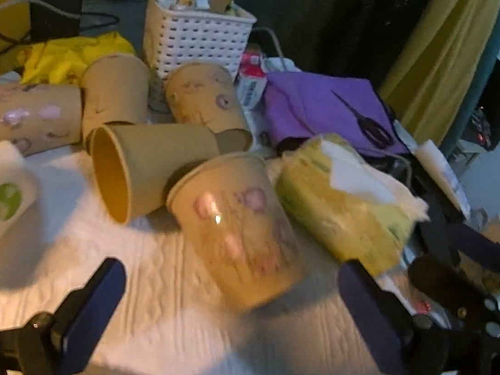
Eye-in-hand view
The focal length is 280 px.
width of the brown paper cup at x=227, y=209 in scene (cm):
5.8
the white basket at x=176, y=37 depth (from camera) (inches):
9.4
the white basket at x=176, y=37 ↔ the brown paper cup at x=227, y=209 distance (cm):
18.3
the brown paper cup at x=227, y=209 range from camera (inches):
6.2
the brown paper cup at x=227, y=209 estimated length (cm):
8.5
